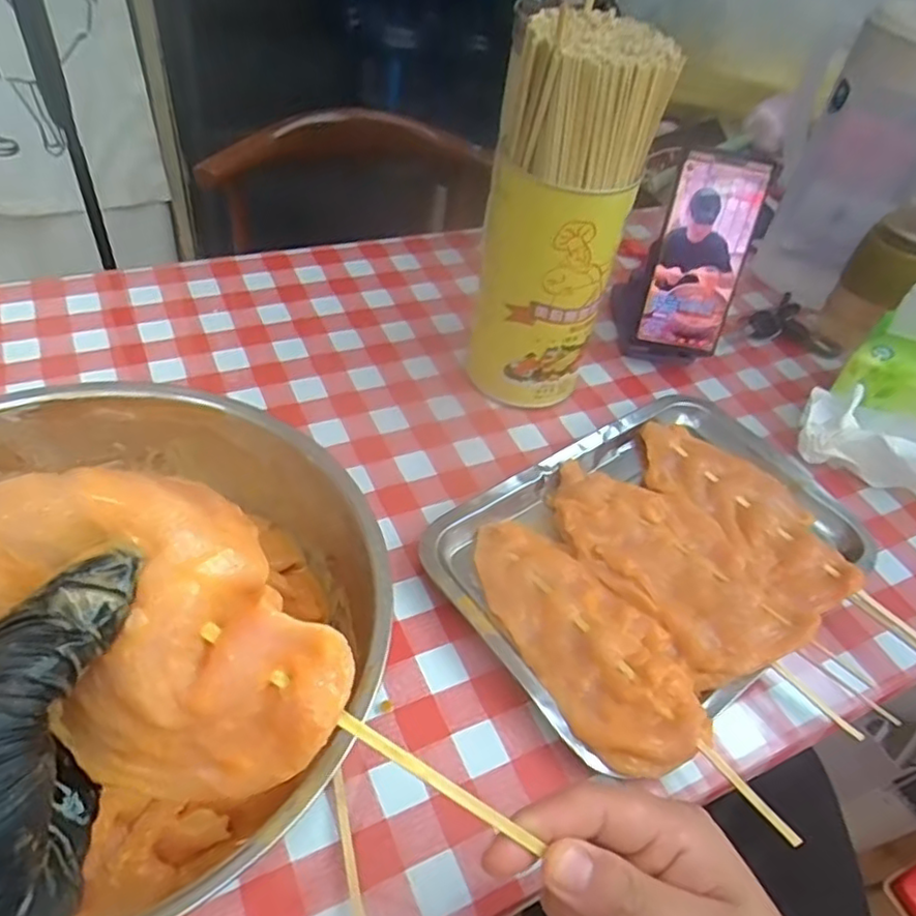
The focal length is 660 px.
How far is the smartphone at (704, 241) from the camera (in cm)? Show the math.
Opposite edges: (730, 155), (665, 349)
Physical size across the view ≈ 17.3 cm
Apparent size = √((730 − 665)² + (349 − 155)²) = 205 px
Distance from the camera = focal length × physical size ÷ apparent size = 660 × 17.3 ÷ 205 = 55.7 cm
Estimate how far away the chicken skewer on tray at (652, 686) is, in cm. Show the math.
Opposite edges: (479, 532), (799, 846)
Physical size across the view ≈ 26.8 cm
Apparent size = √((799 − 479)² + (846 − 532)²) = 448 px
Distance from the camera = focal length × physical size ÷ apparent size = 660 × 26.8 ÷ 448 = 39.5 cm
